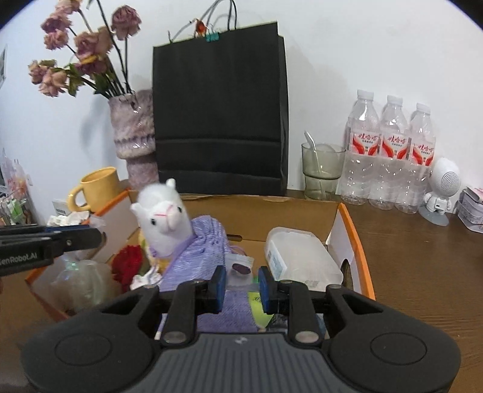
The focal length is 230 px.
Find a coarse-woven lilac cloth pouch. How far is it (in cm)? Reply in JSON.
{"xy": [198, 261], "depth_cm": 20.7}
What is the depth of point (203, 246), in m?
0.225
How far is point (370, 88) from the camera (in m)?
0.332
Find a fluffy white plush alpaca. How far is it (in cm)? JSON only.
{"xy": [165, 223], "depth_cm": 18.9}
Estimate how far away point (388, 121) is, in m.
0.322
